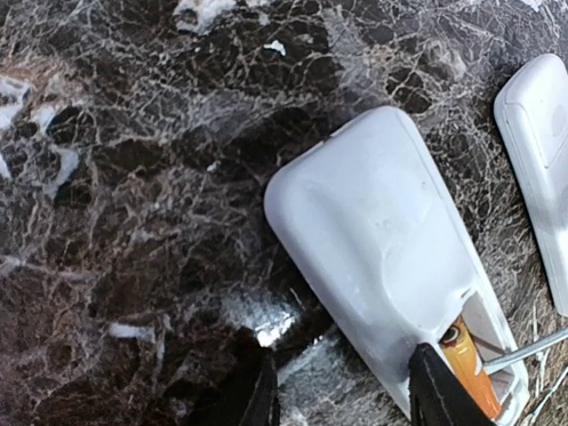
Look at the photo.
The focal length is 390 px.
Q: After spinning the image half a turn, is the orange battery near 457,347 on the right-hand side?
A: no
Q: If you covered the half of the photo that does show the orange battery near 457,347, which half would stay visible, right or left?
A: left
